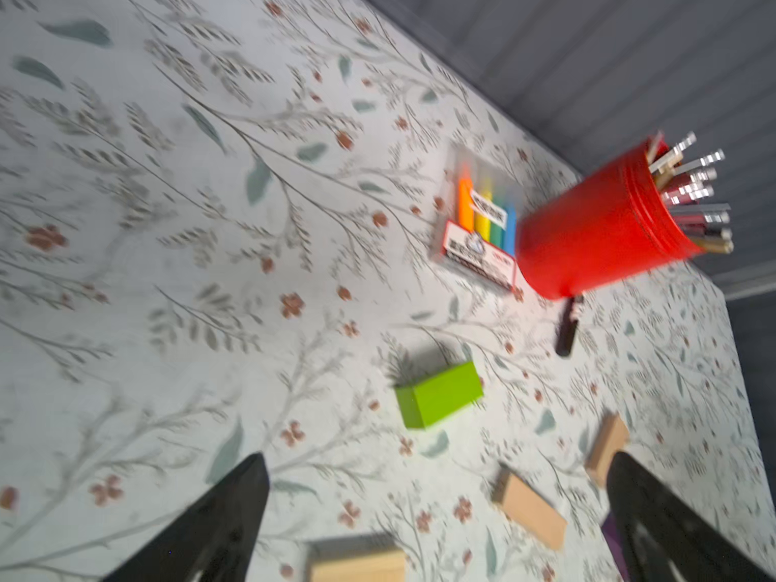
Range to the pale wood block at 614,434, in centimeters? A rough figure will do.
Estimated at 38 cm.
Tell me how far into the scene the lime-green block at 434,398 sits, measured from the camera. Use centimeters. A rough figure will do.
25 cm from the camera.
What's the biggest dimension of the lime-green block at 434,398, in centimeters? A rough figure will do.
7 cm.
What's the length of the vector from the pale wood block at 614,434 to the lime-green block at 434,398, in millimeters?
Roughly 248 mm in a straight line.
